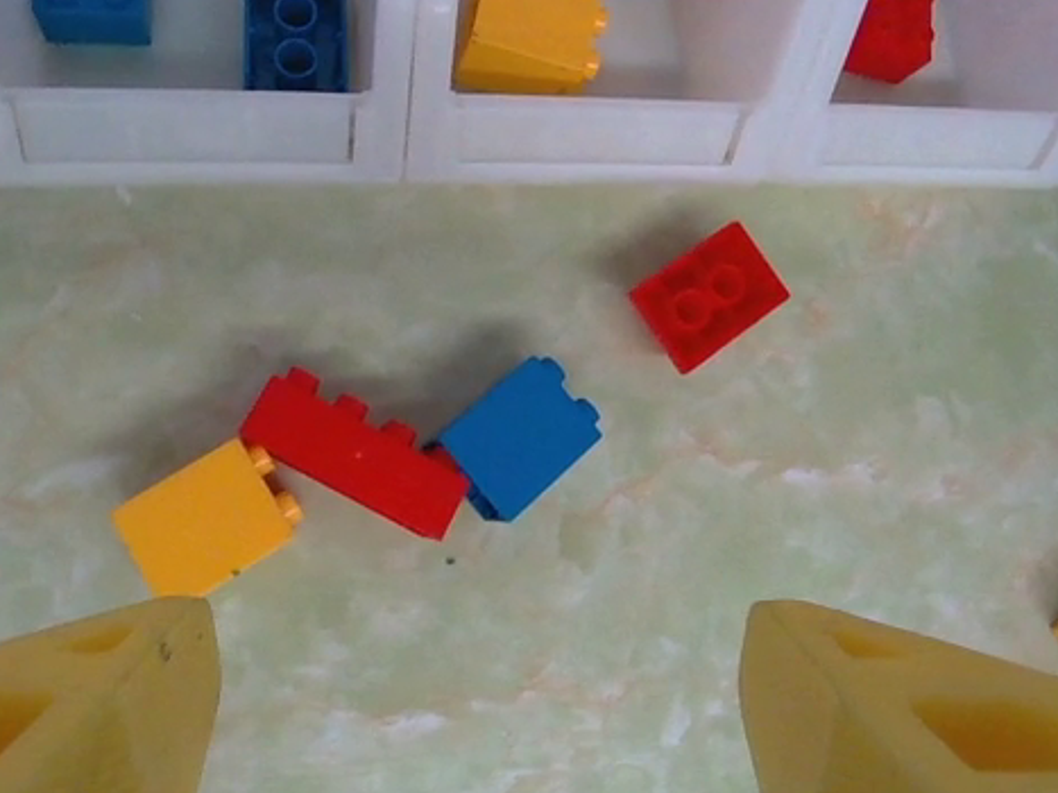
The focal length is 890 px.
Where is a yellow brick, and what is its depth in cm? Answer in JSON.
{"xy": [200, 526], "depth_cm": 23.5}
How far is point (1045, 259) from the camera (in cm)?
34.8
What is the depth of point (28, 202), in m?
0.274
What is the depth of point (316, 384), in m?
0.255
